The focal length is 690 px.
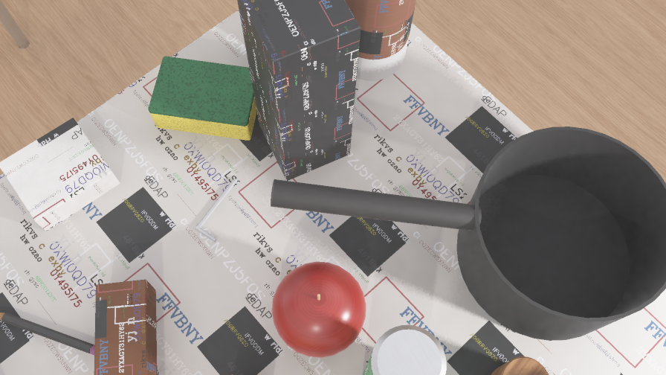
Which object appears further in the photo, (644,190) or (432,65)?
(432,65)

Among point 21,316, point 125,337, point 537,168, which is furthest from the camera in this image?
point 537,168

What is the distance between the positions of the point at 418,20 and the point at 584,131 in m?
1.131

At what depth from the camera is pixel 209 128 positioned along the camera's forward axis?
26.65 inches

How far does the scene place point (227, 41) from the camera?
0.737 meters

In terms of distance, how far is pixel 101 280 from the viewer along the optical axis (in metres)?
0.634

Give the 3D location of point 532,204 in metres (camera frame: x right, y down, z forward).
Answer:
(0.193, 0.017, 0.665)

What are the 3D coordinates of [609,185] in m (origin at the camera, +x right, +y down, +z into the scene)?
(0.258, -0.002, 0.640)

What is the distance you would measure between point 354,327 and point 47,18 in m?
1.397

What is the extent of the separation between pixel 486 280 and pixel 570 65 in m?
1.192

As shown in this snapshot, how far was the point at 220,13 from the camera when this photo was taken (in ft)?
5.469

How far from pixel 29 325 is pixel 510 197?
0.460m

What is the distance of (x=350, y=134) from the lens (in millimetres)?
645

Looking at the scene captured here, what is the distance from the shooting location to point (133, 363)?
567mm

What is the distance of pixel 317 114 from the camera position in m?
0.580

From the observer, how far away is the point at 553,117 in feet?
5.149

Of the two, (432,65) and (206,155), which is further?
(432,65)
